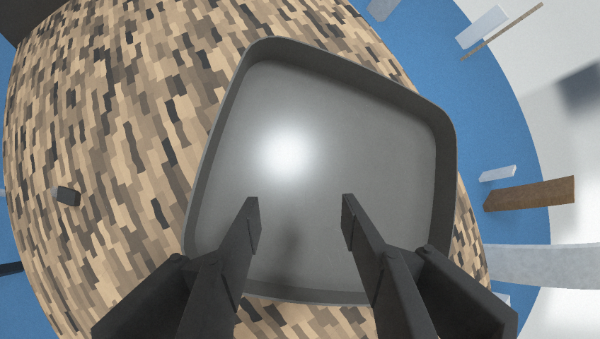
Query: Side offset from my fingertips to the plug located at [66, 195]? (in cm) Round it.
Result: 24 left
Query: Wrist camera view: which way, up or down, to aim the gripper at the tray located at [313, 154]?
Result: up
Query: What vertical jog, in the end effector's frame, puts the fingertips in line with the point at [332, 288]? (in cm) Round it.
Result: 11 down
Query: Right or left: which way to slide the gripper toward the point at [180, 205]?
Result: left
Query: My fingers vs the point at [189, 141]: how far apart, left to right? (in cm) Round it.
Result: 10 left
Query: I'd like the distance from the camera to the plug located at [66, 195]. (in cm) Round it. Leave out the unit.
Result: 13
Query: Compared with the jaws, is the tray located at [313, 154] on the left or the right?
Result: right
